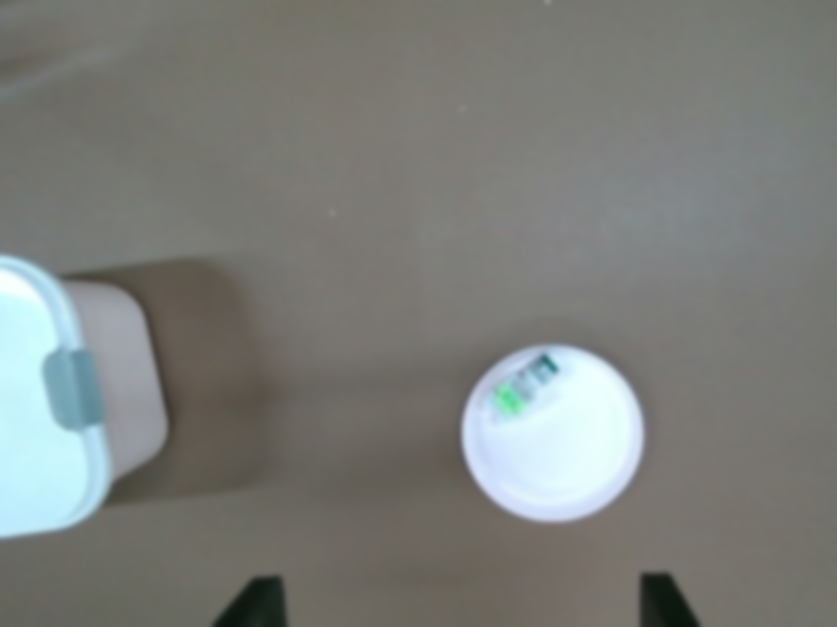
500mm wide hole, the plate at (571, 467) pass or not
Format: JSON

{"estimate": true}

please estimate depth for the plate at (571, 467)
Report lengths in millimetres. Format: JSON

{"estimate_mm": 636}

